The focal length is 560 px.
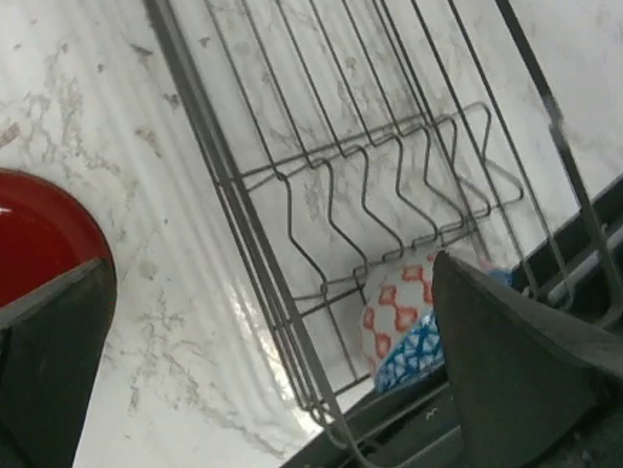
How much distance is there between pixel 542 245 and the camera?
514 millimetres

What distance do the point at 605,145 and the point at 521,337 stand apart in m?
0.543

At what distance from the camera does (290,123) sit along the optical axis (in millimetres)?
449

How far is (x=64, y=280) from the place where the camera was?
0.400 feet

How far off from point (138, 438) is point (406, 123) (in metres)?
0.327

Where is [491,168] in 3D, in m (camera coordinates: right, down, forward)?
(0.162, -0.059, 0.511)

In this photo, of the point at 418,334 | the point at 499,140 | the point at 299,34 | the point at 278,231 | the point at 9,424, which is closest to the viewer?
the point at 9,424

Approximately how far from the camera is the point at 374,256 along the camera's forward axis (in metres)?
0.454

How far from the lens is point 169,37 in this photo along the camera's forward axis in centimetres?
42.3

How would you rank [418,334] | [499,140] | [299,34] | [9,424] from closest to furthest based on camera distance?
[9,424] → [418,334] → [299,34] → [499,140]

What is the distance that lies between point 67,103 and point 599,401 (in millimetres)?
399

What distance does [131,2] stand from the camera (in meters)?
0.420

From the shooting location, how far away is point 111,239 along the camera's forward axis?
385 millimetres

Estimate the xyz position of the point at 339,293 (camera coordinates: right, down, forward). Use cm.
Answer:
(2.1, 4.6, 43.7)

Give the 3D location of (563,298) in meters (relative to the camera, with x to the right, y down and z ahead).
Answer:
(0.221, 0.056, 0.506)

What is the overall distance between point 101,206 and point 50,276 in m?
0.059

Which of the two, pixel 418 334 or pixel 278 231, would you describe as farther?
pixel 278 231

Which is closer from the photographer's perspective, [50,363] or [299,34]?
[50,363]

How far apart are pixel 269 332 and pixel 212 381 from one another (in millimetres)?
54

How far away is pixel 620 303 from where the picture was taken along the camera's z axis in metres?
0.507

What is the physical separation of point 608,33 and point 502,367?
0.616m

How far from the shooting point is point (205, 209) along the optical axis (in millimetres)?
413

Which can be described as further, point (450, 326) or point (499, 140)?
point (499, 140)
